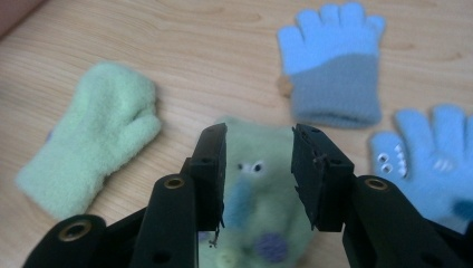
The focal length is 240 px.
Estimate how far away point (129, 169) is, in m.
0.176
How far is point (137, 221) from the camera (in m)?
0.066
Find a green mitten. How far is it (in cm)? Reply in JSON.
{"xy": [108, 124], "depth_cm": 17.0}
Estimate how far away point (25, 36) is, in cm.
26.6
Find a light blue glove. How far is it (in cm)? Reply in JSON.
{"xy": [423, 159], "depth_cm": 14.5}
